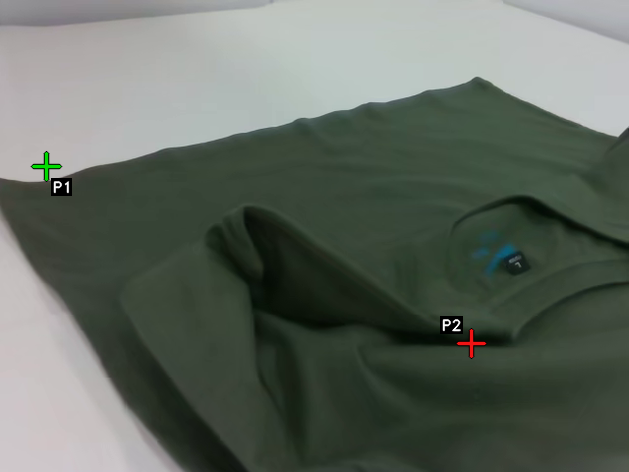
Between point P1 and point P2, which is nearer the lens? Point P2
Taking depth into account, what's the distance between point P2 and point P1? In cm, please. 34.0 cm
